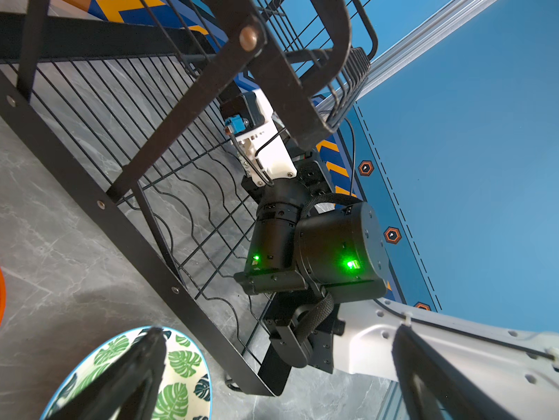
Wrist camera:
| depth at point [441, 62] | 0.576 meters. |
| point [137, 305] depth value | 0.248 meters. |
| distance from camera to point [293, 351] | 0.225 meters. |
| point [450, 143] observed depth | 0.572 meters. |
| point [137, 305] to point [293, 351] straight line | 0.166 meters. |
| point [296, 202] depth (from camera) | 0.247 meters. |
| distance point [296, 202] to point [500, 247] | 0.562 meters. |
